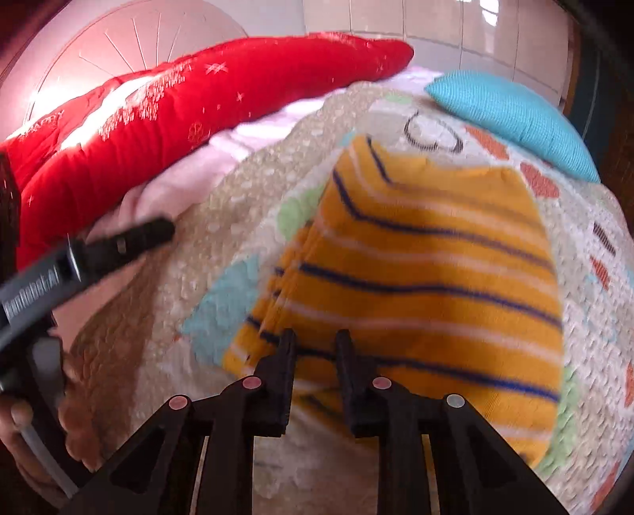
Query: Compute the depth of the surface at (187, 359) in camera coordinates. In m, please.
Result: The depth is 0.152 meters.
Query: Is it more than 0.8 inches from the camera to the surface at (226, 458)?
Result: yes
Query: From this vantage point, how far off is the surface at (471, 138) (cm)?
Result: Estimated at 30.9 centimeters.
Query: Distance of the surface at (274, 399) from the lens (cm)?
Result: I'd estimate 7.4 centimeters.
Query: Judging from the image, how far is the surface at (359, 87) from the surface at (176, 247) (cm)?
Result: Estimated: 56.7 centimeters.
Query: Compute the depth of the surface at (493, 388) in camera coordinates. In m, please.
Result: 0.074 meters from the camera.
